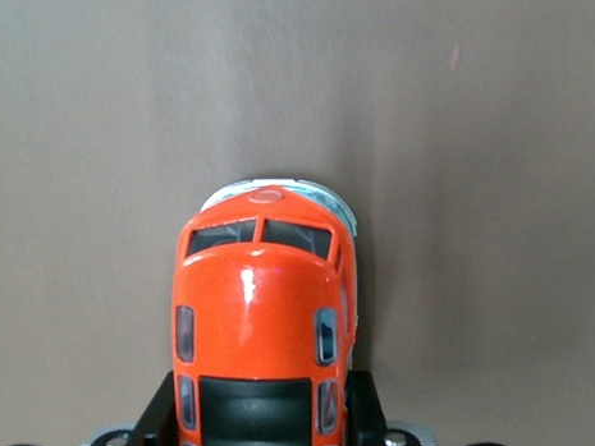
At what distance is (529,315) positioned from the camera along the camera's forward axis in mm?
160

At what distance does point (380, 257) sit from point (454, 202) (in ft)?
0.096

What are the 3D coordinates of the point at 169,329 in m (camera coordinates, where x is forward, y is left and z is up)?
(0.173, 0.044, -0.037)

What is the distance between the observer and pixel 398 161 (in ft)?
0.510

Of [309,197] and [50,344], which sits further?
[50,344]

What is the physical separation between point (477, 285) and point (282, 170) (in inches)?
2.88

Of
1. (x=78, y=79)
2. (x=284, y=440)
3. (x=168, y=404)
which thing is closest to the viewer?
(x=284, y=440)

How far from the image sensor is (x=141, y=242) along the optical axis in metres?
0.168

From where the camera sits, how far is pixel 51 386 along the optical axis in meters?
0.181

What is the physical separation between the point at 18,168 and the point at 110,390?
0.278 feet

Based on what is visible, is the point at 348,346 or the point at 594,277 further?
the point at 594,277

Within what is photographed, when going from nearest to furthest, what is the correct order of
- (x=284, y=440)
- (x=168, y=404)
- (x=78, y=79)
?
(x=284, y=440), (x=168, y=404), (x=78, y=79)

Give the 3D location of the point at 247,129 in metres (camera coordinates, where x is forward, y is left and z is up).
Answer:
(0.158, 0.016, 0.030)

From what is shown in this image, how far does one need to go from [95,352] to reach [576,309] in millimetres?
163

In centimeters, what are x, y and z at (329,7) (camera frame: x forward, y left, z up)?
(14.9, -1.0, 6.6)

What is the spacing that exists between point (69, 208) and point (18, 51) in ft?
0.178

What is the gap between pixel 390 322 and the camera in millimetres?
165

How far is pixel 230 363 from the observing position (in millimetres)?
116

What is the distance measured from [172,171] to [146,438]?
8.1 cm

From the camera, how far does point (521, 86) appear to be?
0.148m

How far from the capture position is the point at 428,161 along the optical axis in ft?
0.507

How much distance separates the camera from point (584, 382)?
16.2 centimetres
